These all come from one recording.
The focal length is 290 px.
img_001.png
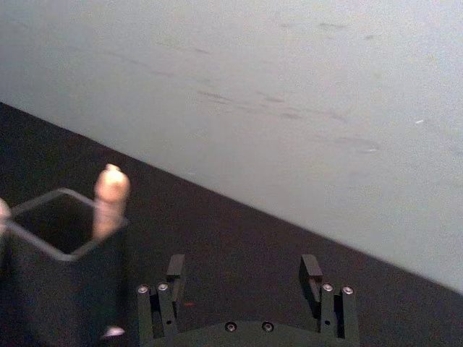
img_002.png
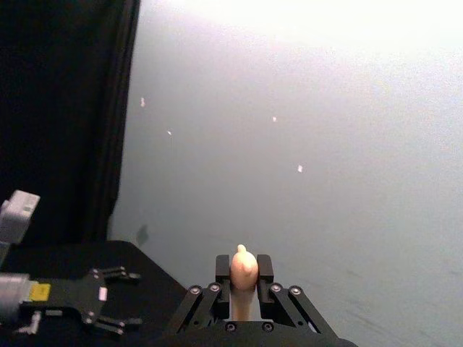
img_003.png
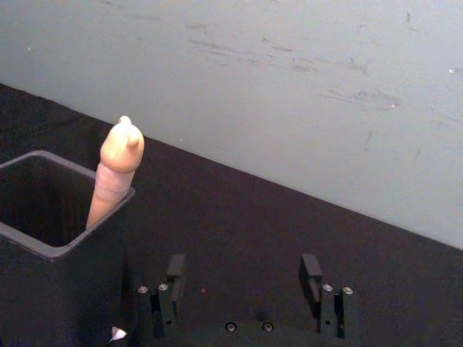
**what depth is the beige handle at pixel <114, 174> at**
12 centimetres

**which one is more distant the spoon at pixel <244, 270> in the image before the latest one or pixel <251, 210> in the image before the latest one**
pixel <251, 210> in the image before the latest one

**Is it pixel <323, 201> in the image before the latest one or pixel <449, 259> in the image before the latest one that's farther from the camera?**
pixel <323, 201> in the image before the latest one

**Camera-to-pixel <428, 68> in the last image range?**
31 centimetres

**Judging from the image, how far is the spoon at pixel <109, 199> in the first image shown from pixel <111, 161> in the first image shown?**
37 centimetres

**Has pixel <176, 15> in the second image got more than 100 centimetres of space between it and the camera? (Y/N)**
N

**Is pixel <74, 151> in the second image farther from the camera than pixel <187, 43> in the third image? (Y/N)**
Y

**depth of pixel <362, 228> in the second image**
44 centimetres

